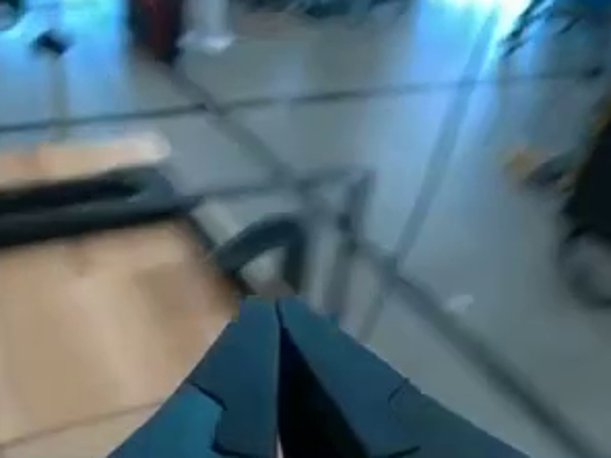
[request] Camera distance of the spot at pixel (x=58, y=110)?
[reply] Approx. 2.78 meters.
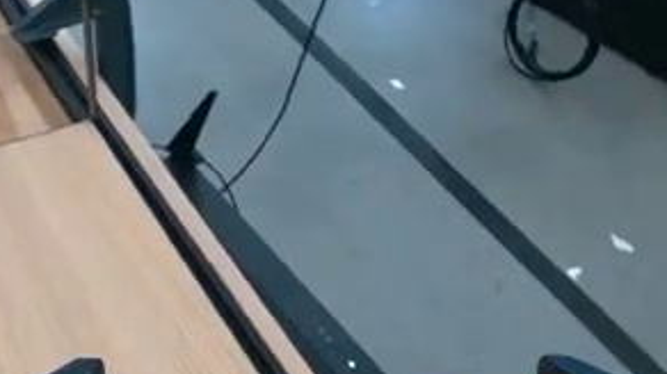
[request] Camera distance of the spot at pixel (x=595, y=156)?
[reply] Approx. 2.03 meters.
